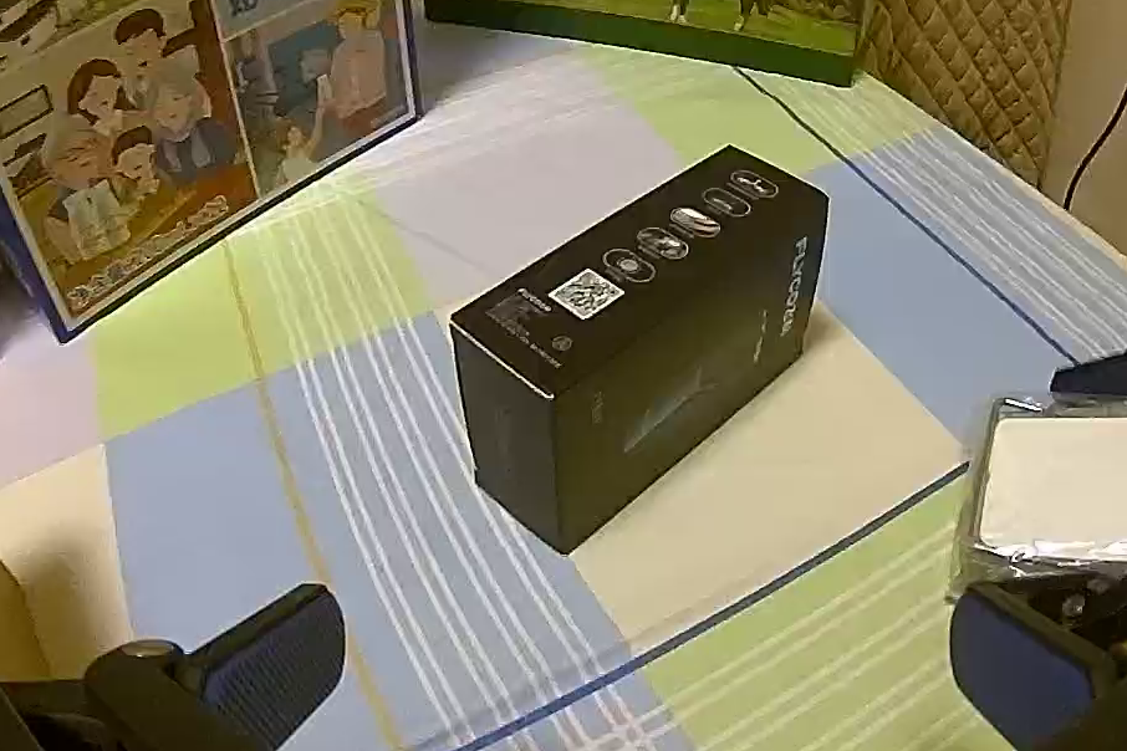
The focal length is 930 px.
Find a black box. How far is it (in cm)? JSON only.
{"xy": [643, 340], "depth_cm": 26.3}
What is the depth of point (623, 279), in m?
0.27
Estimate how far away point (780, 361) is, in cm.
34.4
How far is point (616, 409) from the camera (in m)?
0.27
